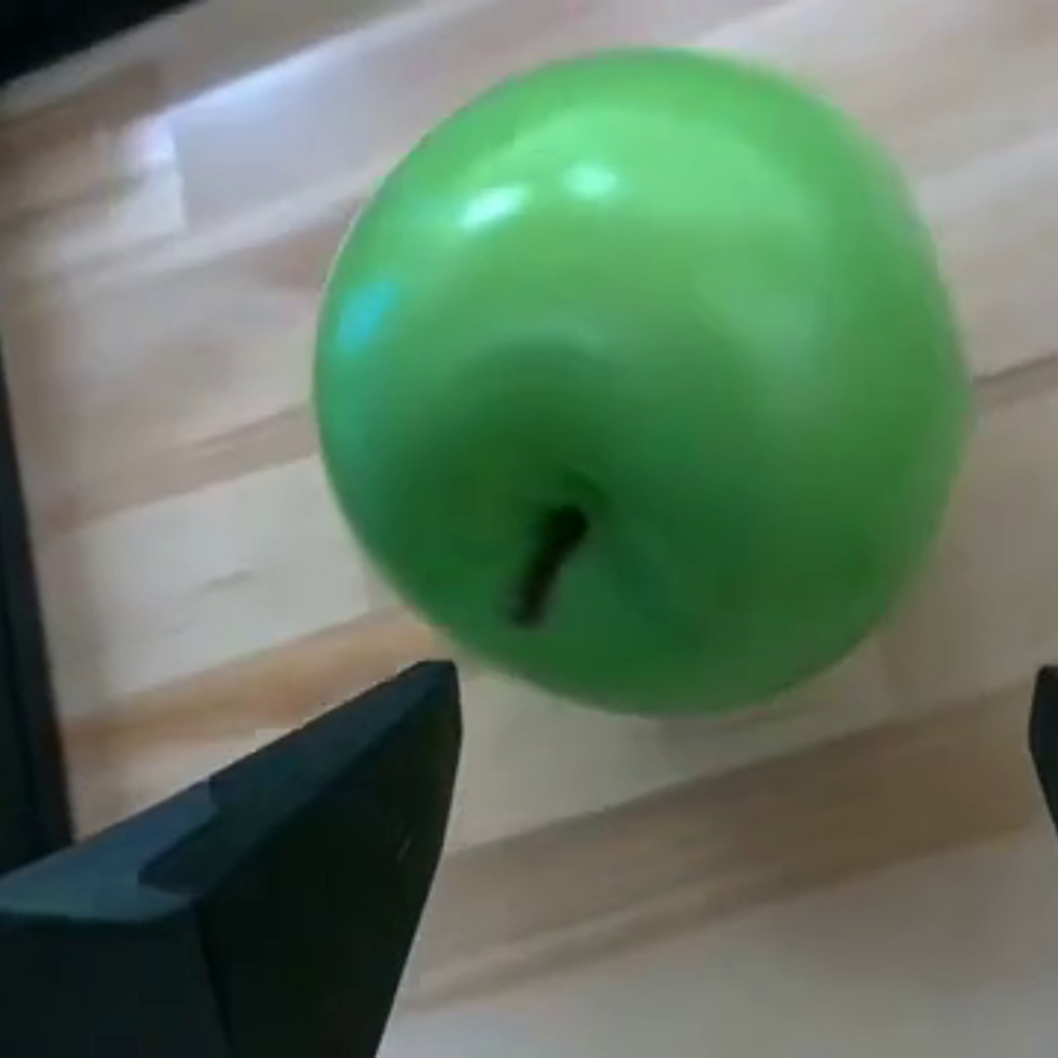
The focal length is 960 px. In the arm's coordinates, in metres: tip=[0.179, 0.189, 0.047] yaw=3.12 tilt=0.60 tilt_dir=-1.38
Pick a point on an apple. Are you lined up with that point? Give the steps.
Apple: pixel (645, 377)
Where the gripper would land if lowered vertically: (757, 711)
Error right in the picture: about -0.010 m
Error up in the picture: about 0.034 m
Picture right, in the arm's axes = (cos(yaw), sin(yaw)) = (cos(3.12), sin(3.12)) = (-1.000, 0.022)
Picture up, in the arm's axes = (-sin(yaw), cos(yaw)) = (-0.022, -1.000)
Move = error right * picture right + error up * picture up = -0.010 * (-1.000, 0.022) + 0.034 * (-0.022, -1.000) = (0.009, -0.034) m
Goal = tip + move = (0.179, 0.189) + (0.009, -0.034) = (0.188, 0.155) m
Distance to move = sqrt(0.009^2 + (-0.034)^2) = 0.035 m
Lined up (within 0.02 m)? 0.035 >= 0.02, so no
